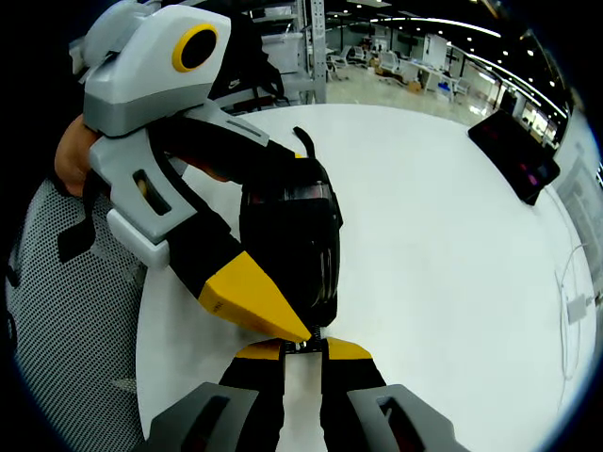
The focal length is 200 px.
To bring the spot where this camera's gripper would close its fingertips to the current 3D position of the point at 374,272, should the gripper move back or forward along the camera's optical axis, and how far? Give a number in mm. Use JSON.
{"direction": "forward", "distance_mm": 34}

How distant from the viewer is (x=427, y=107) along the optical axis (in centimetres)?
201.2

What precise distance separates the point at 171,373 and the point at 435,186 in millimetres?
351

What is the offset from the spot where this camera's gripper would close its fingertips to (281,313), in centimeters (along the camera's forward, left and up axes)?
(-4.6, 1.4, 3.0)

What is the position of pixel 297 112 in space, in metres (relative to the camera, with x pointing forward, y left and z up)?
(0.352, 0.014, 0.260)

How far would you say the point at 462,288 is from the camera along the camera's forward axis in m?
0.139

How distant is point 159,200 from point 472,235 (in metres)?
0.274

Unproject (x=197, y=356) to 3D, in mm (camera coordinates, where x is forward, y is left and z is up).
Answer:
(125, 87, -96)

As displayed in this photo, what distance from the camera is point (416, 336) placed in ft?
0.414

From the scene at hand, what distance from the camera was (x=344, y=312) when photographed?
0.474 feet

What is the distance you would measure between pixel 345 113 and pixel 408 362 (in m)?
0.411

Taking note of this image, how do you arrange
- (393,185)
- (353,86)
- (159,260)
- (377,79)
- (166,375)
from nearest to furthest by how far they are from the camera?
(159,260) < (166,375) < (393,185) < (353,86) < (377,79)

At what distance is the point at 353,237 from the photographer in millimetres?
179

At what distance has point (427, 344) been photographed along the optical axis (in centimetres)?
12.1

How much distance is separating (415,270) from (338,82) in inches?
139.45

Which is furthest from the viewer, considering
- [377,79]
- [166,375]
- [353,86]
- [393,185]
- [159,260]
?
[377,79]

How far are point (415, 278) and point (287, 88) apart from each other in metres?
1.073

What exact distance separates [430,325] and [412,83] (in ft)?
13.399

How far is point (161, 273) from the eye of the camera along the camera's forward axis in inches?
6.56

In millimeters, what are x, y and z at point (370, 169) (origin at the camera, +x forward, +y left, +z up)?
(232, -84, 88)

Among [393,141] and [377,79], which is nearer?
[393,141]

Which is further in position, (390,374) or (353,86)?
(353,86)

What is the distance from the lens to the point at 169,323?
0.139 metres

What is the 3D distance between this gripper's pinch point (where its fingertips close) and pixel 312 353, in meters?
0.023

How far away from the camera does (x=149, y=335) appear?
130 mm

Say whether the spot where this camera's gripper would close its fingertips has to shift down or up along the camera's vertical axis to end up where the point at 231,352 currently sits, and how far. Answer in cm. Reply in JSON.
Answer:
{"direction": "down", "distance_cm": 2.7}
